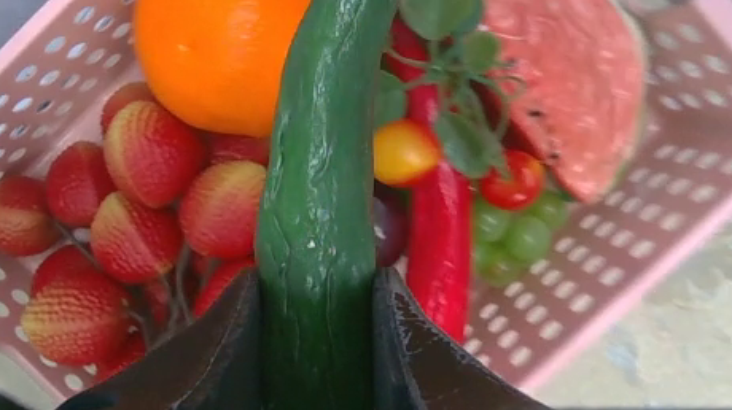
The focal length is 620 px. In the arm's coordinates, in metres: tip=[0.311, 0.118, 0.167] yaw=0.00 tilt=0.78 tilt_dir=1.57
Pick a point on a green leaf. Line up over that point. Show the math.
Green leaf: at (438, 0)
Spot straight below the gripper: (322, 280)
Error right in the image ≈ 0.037 m
Error up in the image ≈ 0.083 m
Image right, in the arm's axes = (cos(yaw), sin(yaw)) = (cos(0.00), sin(0.00)) = (1.000, 0.000)
Image up, in the arm's axes = (-sin(yaw), cos(yaw)) = (0.000, 1.000)
Move = error right × image right + error up × image up = 0.037 × (1.000, 0.000) + 0.083 × (0.000, 1.000) = (0.037, 0.083) m
Target = tip + move = (0.311, 0.118) + (0.037, 0.083) = (0.348, 0.201) m
Distance to move = √(0.037² + 0.083²) = 0.091 m
Lined up before moving (within 0.02 m)? 0.091 ≥ 0.02, so no
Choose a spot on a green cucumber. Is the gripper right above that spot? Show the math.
Green cucumber: at (314, 228)
Spot straight below the gripper: (322, 280)
Error right in the image ≈ -0.001 m
Error up in the image ≈ 0.016 m
Image right, in the arm's axes = (cos(yaw), sin(yaw)) = (cos(0.00), sin(0.00)) = (1.000, 0.000)
Image up, in the arm's axes = (-sin(yaw), cos(yaw)) = (0.000, 1.000)
Move = error right × image right + error up × image up = -0.001 × (1.000, 0.000) + 0.016 × (0.000, 1.000) = (-0.001, 0.016) m
Target = tip + move = (0.311, 0.118) + (-0.001, 0.016) = (0.310, 0.134) m
Distance to move = √((-0.001)² + 0.016²) = 0.016 m
Lined up (within 0.02 m)? 0.016 < 0.02, so yes
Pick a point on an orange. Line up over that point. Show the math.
Orange: at (223, 3)
Spot straight below the gripper: (322, 280)
Error right in the image ≈ -0.034 m
Error up in the image ≈ 0.078 m
Image right, in the arm's axes = (cos(yaw), sin(yaw)) = (cos(0.00), sin(0.00)) = (1.000, 0.000)
Image up, in the arm's axes = (-sin(yaw), cos(yaw)) = (0.000, 1.000)
Move = error right × image right + error up × image up = -0.034 × (1.000, 0.000) + 0.078 × (0.000, 1.000) = (-0.034, 0.078) m
Target = tip + move = (0.311, 0.118) + (-0.034, 0.078) = (0.277, 0.196) m
Distance to move = √((-0.034)² + 0.078²) = 0.085 m
Lined up before moving (within 0.02 m)? 0.085 ≥ 0.02, so no
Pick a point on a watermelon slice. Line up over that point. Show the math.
Watermelon slice: at (573, 45)
Spot straight below the gripper: (322, 280)
Error right in the image ≈ 0.091 m
Error up in the image ≈ 0.071 m
Image right, in the arm's axes = (cos(yaw), sin(yaw)) = (cos(0.00), sin(0.00)) = (1.000, 0.000)
Image up, in the arm's axes = (-sin(yaw), cos(yaw)) = (0.000, 1.000)
Move = error right × image right + error up × image up = 0.091 × (1.000, 0.000) + 0.071 × (0.000, 1.000) = (0.091, 0.071) m
Target = tip + move = (0.311, 0.118) + (0.091, 0.071) = (0.402, 0.189) m
Distance to move = √(0.091² + 0.071²) = 0.115 m
Lined up before moving (within 0.02 m)? 0.115 ≥ 0.02, so no
